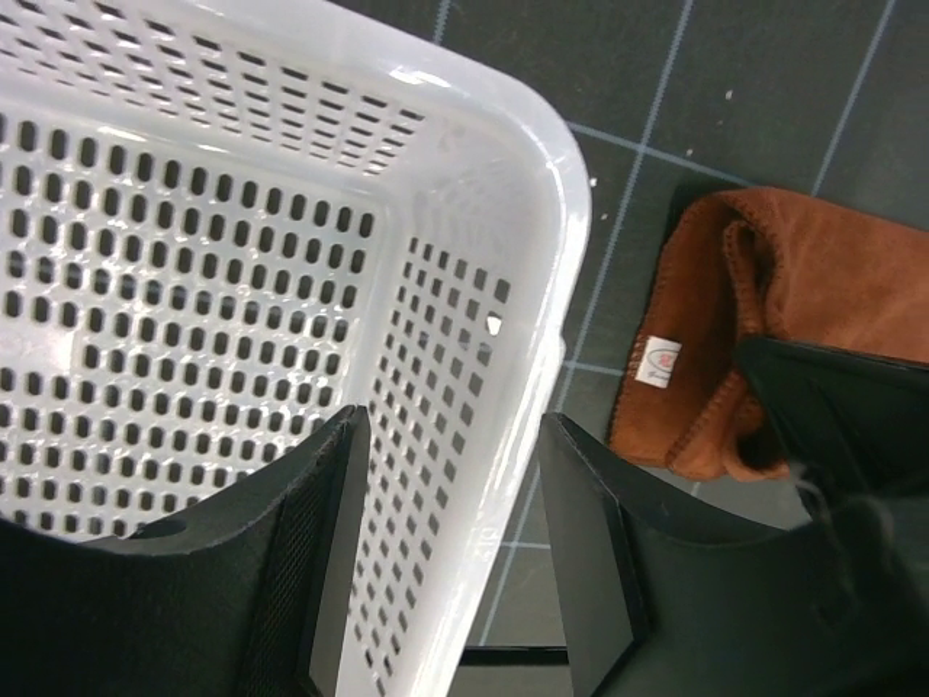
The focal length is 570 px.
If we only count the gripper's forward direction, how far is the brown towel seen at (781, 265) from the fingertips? 106 millimeters ahead.
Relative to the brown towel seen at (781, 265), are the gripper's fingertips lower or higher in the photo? In the photo, the gripper's fingertips appear lower than the brown towel seen at (781, 265).
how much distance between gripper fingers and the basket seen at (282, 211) About 131 millimeters from the basket seen at (282, 211).
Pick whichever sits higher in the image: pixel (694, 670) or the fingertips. In the image, the fingertips appear higher than pixel (694, 670).
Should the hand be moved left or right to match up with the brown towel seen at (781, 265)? Right, no doubt.
